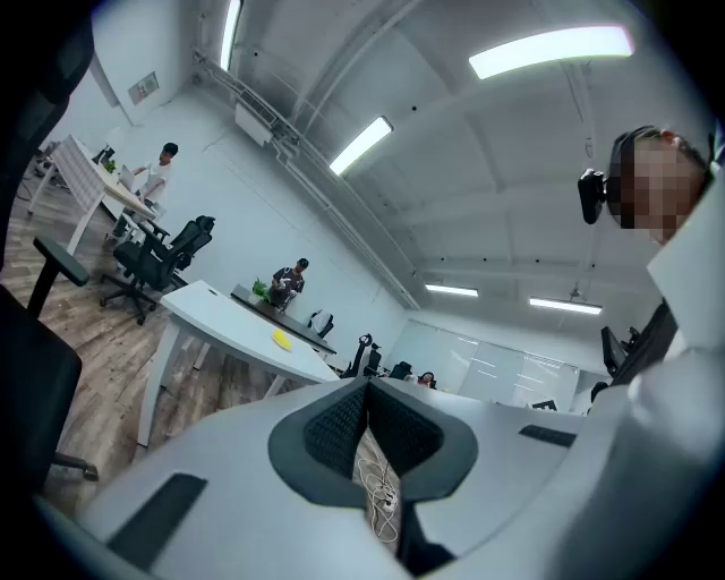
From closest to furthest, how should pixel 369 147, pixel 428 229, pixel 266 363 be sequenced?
1. pixel 266 363
2. pixel 369 147
3. pixel 428 229

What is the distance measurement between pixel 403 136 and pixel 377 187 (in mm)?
1317

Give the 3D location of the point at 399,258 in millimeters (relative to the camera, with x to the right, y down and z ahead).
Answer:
(958, -939, 4752)

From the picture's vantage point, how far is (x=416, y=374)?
4.006m

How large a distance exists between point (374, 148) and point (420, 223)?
6.134 feet

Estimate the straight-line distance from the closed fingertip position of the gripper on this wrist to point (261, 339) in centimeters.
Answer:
83.5

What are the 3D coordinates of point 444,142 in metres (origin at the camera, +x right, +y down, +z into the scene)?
(1.208, -2.294, 1.983)

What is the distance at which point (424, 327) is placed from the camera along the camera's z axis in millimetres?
4682

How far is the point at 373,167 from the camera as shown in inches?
119.17

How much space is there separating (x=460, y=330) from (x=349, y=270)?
10.412ft

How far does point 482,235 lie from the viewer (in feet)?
9.743

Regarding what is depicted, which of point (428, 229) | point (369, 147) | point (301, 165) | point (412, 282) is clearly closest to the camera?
point (369, 147)

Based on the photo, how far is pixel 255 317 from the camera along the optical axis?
3.344ft

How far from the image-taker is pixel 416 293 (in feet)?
17.505

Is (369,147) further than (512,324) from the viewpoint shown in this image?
No

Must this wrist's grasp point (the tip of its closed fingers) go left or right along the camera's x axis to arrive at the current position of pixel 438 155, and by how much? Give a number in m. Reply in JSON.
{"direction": "right", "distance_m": 1.184}

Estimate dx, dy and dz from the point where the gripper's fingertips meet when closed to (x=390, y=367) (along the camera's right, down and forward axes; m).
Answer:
(0.694, 2.104, 4.498)

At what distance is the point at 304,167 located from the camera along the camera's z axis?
3.031m

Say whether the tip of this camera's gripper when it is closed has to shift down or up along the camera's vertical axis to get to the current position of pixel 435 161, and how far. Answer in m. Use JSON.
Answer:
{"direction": "up", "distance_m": 2.243}

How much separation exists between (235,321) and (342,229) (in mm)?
3249

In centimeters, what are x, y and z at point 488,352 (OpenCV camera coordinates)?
(272.0, 135.0, 319.1)

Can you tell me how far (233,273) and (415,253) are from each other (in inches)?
173.85

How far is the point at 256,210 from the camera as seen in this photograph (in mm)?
2858

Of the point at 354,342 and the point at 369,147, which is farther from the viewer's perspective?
the point at 354,342

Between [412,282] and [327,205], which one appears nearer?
[327,205]

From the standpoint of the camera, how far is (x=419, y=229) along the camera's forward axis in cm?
386.0

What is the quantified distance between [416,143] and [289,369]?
3.383 meters
